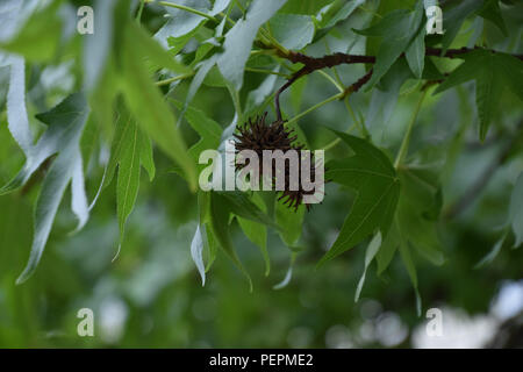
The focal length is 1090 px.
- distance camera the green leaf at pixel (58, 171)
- From the viewpoint of this photo, the green leaf at pixel (58, 171) is 38.7 cm away.
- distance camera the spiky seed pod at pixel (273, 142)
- From the viewpoint of this photo, the spiky seed pod at pixel (273, 142) is 41.5 cm away.
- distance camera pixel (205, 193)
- From the viewpoint of this photo, pixel (205, 193) is 41.5 cm away.
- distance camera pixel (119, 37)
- From the viewpoint of this photo, pixel (119, 37) is 29.6 cm away.
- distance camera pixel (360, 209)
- From the viewpoint of this photo, pixel (360, 209) is 44.7 cm away.
